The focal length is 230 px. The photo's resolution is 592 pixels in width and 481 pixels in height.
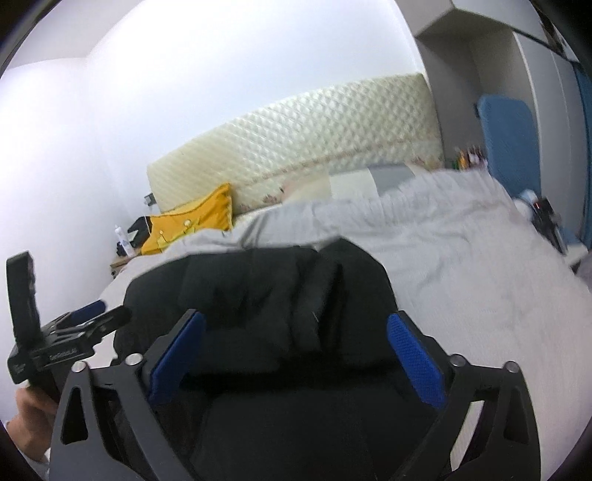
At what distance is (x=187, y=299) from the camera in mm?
257

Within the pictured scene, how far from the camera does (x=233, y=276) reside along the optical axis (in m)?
0.27

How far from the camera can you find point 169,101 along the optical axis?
1.09 meters

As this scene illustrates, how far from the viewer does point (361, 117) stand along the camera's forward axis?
0.95 m

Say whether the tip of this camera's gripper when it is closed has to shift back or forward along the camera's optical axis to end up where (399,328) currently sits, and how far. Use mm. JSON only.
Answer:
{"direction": "back", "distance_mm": 30}

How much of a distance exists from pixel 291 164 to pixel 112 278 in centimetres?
152.9

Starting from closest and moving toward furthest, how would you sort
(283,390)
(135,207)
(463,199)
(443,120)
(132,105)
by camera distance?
(283,390)
(463,199)
(443,120)
(132,105)
(135,207)

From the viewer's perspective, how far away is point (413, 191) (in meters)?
0.64

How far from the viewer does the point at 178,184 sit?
4.146 feet

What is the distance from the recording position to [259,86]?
1014 millimetres

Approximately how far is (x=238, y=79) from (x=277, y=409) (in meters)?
1.42

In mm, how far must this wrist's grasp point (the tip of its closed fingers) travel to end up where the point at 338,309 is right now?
138

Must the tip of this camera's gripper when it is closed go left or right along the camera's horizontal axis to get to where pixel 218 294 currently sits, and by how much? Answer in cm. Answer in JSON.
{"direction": "left", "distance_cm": 9.2}

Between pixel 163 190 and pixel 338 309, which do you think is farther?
pixel 163 190

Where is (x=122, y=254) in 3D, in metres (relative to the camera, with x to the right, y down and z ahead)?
(-1.273, 0.053, 1.330)

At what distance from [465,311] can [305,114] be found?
1.07 m

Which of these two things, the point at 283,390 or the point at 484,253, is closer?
the point at 283,390

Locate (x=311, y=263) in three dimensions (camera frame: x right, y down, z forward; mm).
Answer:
(22, 21, 282)

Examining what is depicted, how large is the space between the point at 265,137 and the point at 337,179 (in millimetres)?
486

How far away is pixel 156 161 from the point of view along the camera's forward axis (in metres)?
1.23

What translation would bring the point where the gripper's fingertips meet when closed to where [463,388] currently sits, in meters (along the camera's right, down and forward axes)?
(0.055, 0.010, -0.081)

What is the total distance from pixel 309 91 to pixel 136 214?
161.0cm

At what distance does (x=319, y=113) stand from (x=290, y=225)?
0.67 meters

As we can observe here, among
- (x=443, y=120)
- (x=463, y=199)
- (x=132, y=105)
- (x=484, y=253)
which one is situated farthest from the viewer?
(x=132, y=105)

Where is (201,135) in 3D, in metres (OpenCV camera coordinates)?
(-0.533, -0.642, 1.118)

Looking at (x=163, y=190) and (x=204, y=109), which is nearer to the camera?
(x=204, y=109)

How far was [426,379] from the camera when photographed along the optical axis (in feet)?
0.22
